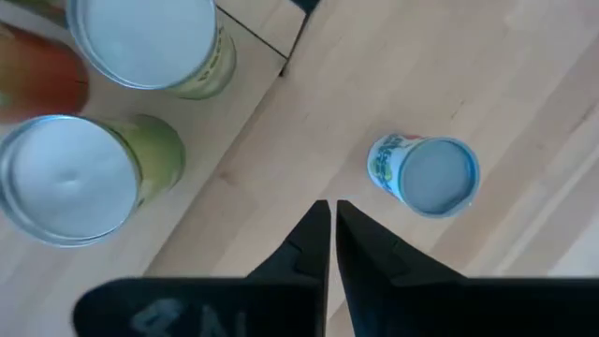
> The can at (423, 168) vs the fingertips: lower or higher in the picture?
Higher
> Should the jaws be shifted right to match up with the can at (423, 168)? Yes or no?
Yes
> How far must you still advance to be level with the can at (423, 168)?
126 mm
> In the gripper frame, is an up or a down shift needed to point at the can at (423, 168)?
Down
